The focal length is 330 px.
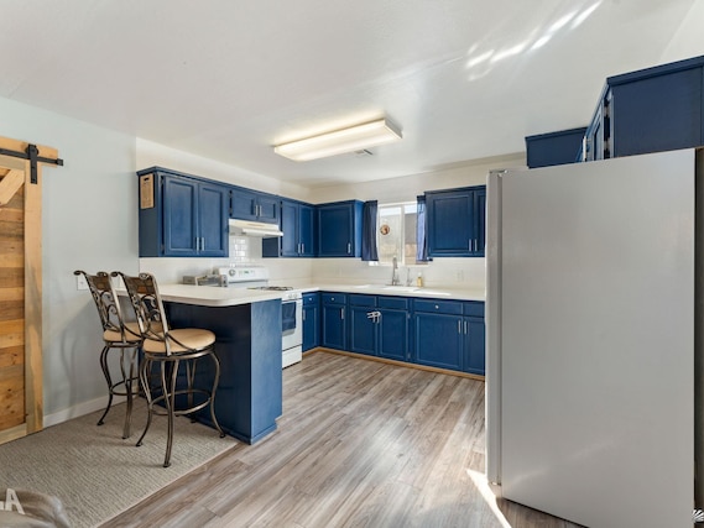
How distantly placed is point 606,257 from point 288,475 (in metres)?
2.08

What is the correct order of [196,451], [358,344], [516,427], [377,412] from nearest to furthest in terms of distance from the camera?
1. [516,427]
2. [196,451]
3. [377,412]
4. [358,344]

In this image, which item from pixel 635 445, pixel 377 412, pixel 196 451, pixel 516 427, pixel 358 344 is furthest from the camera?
pixel 358 344

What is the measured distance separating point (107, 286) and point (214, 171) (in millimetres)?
2162

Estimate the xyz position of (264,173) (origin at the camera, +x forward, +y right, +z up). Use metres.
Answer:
(4.52, -1.22, 1.25)

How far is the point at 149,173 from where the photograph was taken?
3064 millimetres

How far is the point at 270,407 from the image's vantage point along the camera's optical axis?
8.05 ft

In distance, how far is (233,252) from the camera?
413 centimetres

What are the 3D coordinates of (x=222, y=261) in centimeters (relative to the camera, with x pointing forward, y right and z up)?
(398, -158, 3)

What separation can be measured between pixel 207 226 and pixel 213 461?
2.23m

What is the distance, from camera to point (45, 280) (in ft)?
8.44

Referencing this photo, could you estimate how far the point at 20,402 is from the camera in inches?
96.1

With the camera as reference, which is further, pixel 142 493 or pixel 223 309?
pixel 223 309

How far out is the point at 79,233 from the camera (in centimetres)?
276

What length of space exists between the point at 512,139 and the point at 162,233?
3.49 metres

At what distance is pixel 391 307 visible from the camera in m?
4.05

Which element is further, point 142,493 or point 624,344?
point 142,493

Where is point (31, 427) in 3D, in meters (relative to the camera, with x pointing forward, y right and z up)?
(2.46, -2.41, -1.23)

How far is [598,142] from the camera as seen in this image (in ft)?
6.64

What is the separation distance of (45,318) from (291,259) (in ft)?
9.53

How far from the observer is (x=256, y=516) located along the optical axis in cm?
165

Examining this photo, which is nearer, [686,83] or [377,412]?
[686,83]

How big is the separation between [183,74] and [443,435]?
10.1 ft
